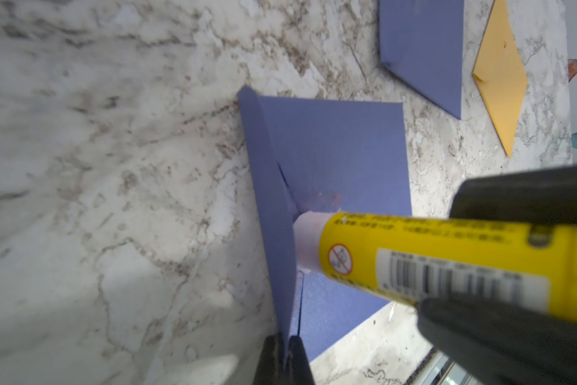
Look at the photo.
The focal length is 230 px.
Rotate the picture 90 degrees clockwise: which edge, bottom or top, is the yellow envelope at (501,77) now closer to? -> bottom
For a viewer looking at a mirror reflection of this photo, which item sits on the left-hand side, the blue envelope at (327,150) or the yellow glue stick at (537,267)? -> the yellow glue stick
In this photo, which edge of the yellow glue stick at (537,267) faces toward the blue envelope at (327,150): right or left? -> left
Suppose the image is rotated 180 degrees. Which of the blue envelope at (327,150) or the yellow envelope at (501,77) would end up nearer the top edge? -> the blue envelope
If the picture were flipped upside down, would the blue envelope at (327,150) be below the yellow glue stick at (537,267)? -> yes
